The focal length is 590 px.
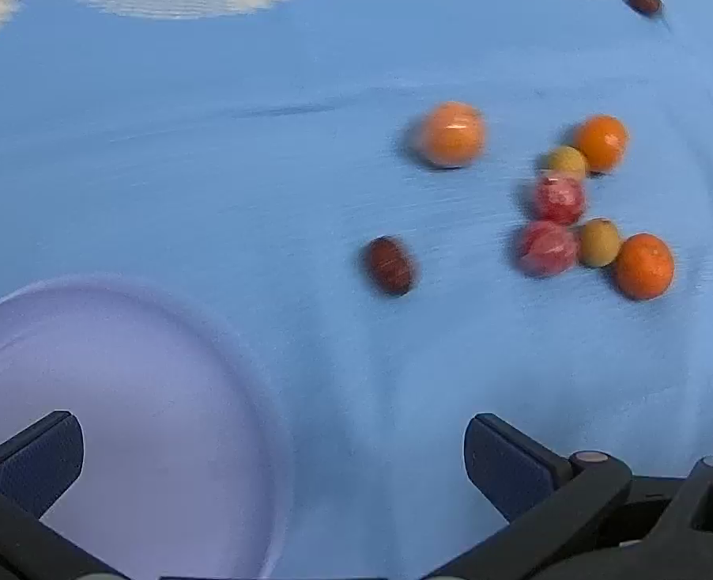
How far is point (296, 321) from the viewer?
296mm

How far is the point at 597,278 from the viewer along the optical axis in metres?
0.318

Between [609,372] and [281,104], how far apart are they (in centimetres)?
25.2

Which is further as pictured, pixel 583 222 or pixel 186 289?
pixel 583 222

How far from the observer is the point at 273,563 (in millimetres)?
236

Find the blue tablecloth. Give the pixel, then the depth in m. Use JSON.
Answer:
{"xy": [137, 191], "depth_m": 0.325}

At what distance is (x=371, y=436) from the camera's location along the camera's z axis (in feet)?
0.887

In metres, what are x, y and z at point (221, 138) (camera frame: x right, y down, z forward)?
(-0.081, -0.093, 0.345)

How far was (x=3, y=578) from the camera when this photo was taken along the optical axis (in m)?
0.053

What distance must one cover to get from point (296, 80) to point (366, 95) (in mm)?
47

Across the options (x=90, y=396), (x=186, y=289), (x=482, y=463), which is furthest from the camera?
(x=186, y=289)

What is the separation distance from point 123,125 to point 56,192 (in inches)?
2.47

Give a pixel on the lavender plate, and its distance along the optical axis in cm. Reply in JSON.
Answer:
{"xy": [153, 380], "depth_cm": 26.7}

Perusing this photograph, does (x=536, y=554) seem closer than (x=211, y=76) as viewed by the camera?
Yes

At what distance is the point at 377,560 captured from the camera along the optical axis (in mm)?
244

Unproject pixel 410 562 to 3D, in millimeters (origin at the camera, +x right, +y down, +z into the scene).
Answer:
(27, 122, 245)

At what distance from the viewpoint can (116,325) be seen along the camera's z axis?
26.8 cm

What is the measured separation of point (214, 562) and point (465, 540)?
0.372ft

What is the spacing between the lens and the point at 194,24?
0.388 m
